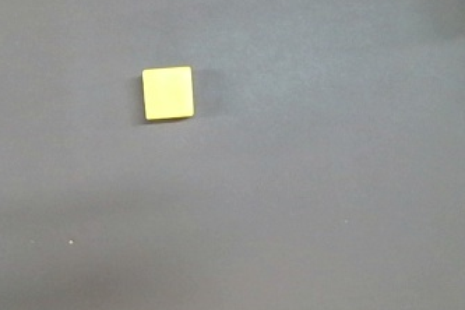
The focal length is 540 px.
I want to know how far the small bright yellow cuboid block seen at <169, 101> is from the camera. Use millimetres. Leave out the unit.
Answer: 556
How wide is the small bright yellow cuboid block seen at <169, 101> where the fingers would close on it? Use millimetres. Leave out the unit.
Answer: 49
